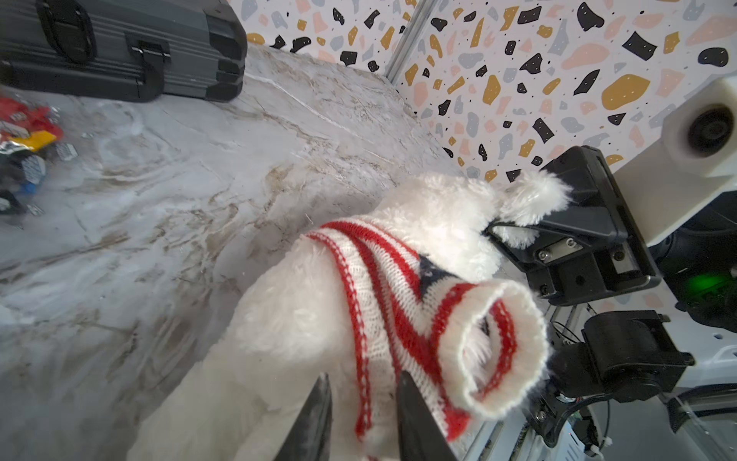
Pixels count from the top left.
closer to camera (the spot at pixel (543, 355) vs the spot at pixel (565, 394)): the spot at pixel (543, 355)
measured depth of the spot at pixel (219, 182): 306 mm
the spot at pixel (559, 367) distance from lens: 369 mm
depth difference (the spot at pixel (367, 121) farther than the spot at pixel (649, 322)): 260 mm
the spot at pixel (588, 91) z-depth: 548 mm
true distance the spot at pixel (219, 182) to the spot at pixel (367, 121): 361 mm
